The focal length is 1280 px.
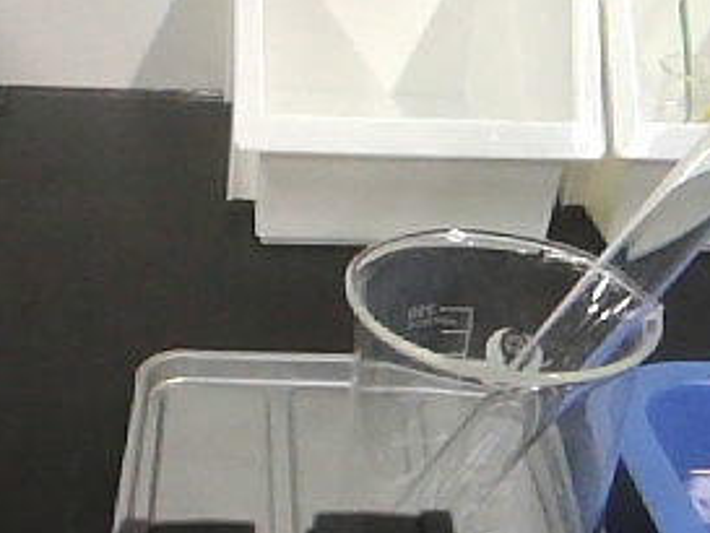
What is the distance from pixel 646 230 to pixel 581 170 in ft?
0.874

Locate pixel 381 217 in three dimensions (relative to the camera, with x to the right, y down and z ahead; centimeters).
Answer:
(1.1, -2.1, 56.1)

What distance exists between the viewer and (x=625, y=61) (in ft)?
1.797

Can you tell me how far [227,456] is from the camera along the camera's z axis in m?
0.415

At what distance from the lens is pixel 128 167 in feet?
2.078

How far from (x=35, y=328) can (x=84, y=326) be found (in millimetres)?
19

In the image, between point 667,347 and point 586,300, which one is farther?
point 667,347

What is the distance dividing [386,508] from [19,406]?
0.166 metres

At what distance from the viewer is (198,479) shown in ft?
1.323

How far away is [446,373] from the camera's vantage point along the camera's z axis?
0.950 ft

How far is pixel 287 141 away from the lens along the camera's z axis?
519 millimetres

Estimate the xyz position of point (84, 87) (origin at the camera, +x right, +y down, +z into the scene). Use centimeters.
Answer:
(-15.7, -10.4, 73.6)

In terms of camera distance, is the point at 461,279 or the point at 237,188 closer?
the point at 461,279

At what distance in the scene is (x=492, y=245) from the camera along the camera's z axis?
34.5cm

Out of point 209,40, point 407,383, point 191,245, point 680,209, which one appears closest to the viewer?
point 407,383

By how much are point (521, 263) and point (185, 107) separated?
40.3 cm

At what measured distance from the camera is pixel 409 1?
0.725 metres

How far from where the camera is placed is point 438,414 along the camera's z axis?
0.979 feet

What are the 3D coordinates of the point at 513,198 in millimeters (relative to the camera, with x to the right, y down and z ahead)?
(69, -29, 561)

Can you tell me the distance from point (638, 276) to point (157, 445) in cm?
17.1

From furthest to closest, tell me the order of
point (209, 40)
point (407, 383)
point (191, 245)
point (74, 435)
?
point (209, 40)
point (191, 245)
point (74, 435)
point (407, 383)

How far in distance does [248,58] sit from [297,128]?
0.121ft

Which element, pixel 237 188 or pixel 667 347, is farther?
pixel 237 188
